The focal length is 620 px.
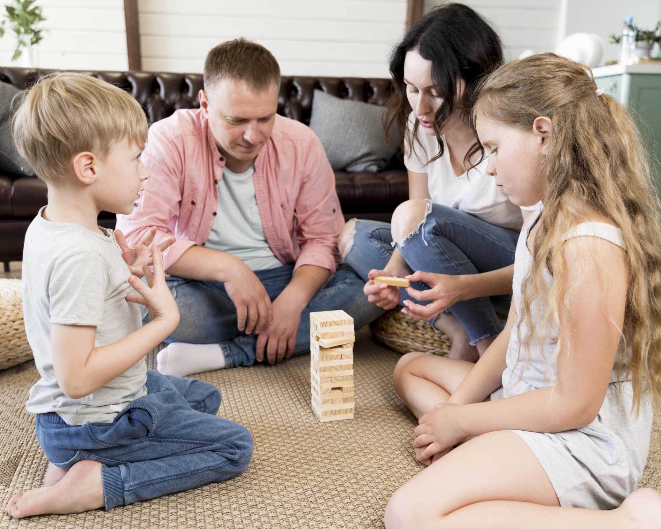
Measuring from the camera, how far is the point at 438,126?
141 centimetres

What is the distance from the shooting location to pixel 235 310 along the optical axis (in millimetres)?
1676

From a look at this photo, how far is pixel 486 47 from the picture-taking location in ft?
4.50

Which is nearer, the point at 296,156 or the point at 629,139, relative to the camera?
the point at 629,139

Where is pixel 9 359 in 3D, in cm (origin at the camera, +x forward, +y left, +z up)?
(159, 82, -24)

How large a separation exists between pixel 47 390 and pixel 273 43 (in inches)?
136

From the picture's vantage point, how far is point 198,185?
163cm

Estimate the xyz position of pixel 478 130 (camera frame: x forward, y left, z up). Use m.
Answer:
(1.01, -0.24, 0.22)

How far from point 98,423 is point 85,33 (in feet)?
11.2

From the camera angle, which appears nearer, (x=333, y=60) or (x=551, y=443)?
(x=551, y=443)

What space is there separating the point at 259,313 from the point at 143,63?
116 inches

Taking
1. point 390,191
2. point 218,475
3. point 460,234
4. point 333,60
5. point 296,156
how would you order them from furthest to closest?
1. point 333,60
2. point 390,191
3. point 296,156
4. point 460,234
5. point 218,475

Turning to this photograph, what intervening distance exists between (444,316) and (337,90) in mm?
1814

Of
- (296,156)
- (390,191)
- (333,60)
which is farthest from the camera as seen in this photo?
(333,60)

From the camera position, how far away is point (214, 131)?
157cm

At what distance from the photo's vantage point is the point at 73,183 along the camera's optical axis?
95cm

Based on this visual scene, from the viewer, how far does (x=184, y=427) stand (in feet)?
3.51

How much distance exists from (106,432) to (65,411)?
0.08 meters

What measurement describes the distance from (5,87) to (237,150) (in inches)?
61.9

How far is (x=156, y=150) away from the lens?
63.3 inches

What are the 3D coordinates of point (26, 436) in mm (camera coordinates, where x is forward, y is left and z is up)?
(1266, 621, -352)

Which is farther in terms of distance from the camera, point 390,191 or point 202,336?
point 390,191

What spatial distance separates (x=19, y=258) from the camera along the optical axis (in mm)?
2377
